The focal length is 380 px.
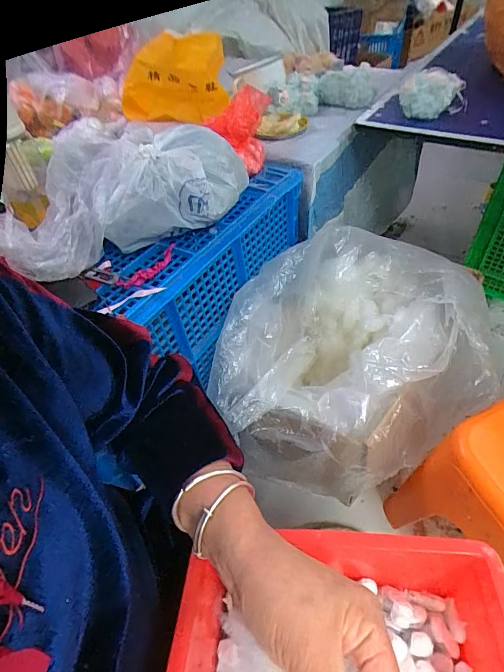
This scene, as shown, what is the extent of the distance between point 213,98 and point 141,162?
12.69 inches

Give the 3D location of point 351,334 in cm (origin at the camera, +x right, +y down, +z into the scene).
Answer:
(20.5, -0.4, 79.2)

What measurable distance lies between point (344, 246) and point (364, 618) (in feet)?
2.085

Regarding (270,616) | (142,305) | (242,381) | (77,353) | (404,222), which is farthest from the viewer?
(404,222)

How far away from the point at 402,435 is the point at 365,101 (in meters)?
0.708

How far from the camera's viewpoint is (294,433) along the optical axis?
63.1 cm

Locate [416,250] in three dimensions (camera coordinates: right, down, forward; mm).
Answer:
(327, -170, 765)

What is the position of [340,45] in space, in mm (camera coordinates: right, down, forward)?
(302, -987, 1310)

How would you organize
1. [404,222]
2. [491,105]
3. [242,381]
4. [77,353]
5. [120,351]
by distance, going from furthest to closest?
[404,222] > [491,105] > [242,381] > [120,351] > [77,353]

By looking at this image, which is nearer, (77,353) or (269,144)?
(77,353)

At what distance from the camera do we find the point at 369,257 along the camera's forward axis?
74.8cm

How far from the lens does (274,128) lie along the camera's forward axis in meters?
0.815

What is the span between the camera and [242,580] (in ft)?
0.785

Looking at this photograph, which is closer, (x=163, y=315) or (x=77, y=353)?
(x=77, y=353)

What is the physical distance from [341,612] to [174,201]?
0.505 metres

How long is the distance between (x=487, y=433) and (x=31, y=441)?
60.7cm

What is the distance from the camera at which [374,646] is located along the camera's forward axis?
21.8 cm

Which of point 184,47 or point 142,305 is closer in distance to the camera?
point 142,305

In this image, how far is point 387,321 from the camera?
0.738 meters

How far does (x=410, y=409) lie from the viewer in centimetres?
67.2

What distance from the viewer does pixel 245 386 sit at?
0.631 m

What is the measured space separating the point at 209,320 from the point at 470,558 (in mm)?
471

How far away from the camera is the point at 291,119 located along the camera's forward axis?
2.615 ft
